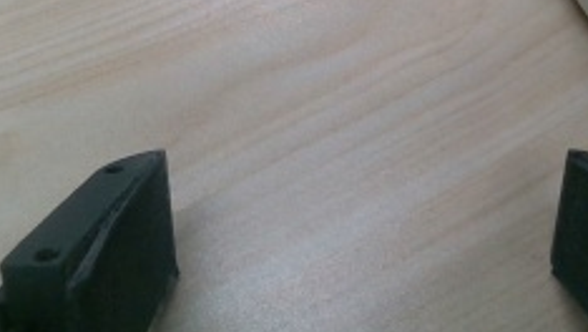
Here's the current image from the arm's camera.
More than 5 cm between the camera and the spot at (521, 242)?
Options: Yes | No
Yes
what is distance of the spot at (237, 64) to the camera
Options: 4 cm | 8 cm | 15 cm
15 cm
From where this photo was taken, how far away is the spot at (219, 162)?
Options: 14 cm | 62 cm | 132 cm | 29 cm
14 cm
